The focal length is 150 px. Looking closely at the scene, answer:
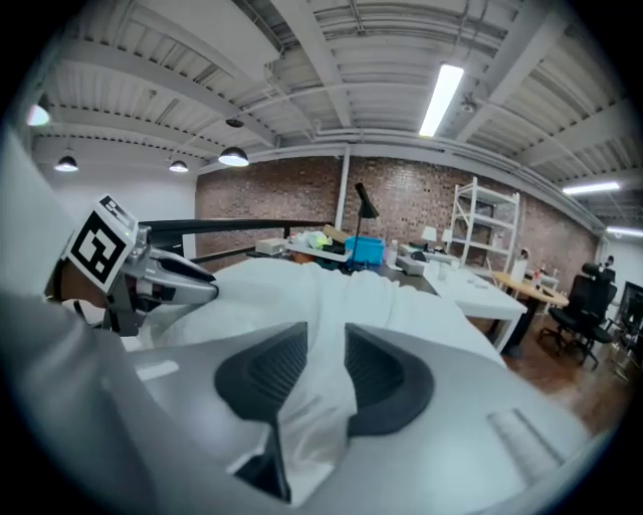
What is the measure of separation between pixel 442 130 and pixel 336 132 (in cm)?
192.3

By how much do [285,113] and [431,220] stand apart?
11.083ft

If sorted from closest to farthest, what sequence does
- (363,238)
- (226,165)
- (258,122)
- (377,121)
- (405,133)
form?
1. (363,238)
2. (405,133)
3. (377,121)
4. (258,122)
5. (226,165)

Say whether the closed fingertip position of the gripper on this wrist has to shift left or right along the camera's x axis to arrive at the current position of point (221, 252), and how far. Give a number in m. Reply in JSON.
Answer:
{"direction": "left", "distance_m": 0.671}

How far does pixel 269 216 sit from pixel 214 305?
3.71 meters

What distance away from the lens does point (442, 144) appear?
70.33 inches

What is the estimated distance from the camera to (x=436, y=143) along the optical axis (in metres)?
1.83

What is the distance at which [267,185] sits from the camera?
3.47 meters

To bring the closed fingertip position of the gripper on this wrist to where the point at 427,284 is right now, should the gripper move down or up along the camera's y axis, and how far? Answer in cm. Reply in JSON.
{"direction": "down", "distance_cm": 13.7}

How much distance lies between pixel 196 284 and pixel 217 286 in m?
0.03

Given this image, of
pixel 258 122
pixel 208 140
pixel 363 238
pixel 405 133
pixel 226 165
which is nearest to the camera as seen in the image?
pixel 363 238

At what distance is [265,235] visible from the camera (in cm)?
367.9

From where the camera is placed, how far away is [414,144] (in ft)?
7.38

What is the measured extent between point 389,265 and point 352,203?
6.845 ft

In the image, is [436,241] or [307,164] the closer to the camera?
[436,241]

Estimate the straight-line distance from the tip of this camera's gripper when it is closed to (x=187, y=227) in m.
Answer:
0.91

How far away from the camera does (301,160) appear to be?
10.117 ft

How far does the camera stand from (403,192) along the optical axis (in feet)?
8.23

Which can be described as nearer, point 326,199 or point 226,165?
point 326,199

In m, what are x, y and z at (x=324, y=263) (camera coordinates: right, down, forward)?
(0.001, 0.070, 0.853)

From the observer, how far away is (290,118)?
7.823 feet

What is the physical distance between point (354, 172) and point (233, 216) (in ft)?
11.61

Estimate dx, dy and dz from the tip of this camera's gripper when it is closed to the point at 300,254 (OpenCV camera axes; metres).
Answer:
(-0.129, -0.028, 0.783)

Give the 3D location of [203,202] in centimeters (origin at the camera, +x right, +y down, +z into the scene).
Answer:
(-439.5, -175.1, 453.7)

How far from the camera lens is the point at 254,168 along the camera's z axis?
354.6cm

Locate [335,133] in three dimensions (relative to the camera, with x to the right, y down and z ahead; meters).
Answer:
(0.209, -2.184, 2.402)
